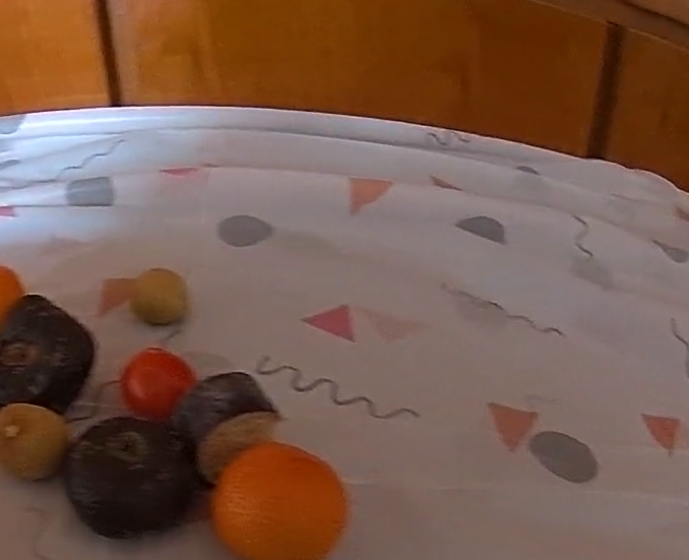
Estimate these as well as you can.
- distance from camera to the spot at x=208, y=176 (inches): 14.3
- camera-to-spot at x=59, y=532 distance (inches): 6.8
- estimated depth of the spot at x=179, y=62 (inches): 18.4
